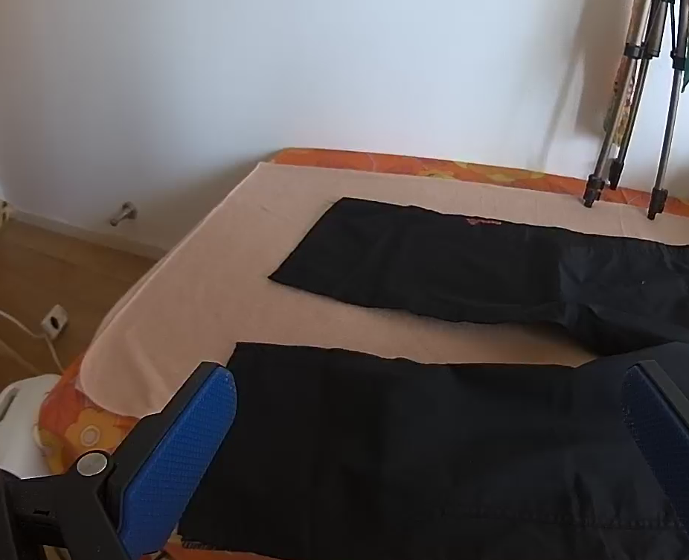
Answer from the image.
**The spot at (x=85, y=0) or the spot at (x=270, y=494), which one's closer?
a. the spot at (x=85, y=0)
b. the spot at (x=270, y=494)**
b

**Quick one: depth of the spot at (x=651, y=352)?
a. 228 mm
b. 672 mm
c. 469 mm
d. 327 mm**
d

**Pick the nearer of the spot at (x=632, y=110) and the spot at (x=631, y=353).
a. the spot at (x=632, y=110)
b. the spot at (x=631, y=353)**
b

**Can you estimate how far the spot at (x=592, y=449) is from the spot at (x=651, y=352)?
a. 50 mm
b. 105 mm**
b

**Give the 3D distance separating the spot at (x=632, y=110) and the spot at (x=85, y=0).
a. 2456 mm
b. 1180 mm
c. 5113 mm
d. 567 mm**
b

